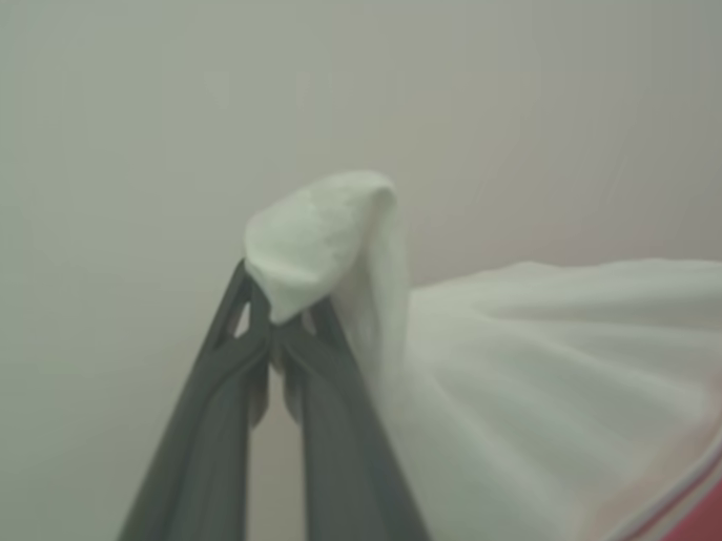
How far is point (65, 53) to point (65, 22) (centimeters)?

1.9 cm.

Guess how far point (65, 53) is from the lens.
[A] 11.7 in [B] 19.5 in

A

